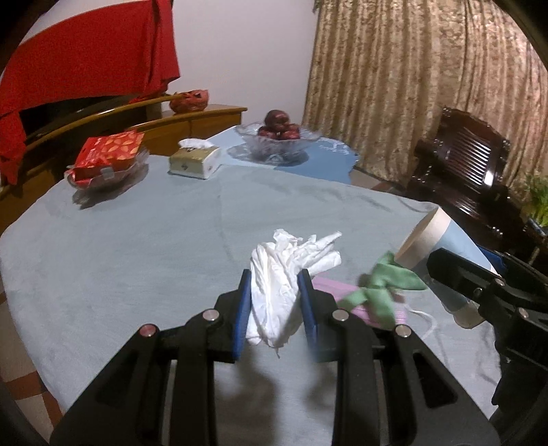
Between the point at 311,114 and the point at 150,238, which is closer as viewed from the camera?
the point at 150,238

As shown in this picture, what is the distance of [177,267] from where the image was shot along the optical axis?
0.271m

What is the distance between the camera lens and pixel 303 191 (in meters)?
0.457

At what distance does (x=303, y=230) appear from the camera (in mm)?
360

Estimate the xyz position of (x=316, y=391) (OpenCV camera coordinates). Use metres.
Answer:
(0.040, 0.163, 0.157)

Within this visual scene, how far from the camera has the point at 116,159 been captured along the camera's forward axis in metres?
0.386

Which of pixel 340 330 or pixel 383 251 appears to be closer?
pixel 340 330

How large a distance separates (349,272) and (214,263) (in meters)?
0.195

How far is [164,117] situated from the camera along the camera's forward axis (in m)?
0.972

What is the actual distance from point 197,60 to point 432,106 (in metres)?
2.052

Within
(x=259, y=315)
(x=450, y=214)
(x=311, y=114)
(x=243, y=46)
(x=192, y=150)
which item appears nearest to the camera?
(x=259, y=315)

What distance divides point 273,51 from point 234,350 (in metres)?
2.324

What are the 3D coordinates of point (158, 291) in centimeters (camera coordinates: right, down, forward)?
(-15.2, 8.6, 23.5)

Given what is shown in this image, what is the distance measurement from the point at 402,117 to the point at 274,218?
6.697 feet

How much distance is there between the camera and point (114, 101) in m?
0.748

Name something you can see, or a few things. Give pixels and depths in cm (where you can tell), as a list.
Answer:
- green wrapper (384,285): 23.1 cm
- dark wooden chair (469,165)
- tissue box (195,158): 46.5 cm
- blue-grey tablecloth (137,247): 29.0 cm
- glass dish (121,178)
- crumpled white tissue (284,271): 11.8 cm

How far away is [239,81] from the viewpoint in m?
1.555

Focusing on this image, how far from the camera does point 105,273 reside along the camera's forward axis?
0.236 meters
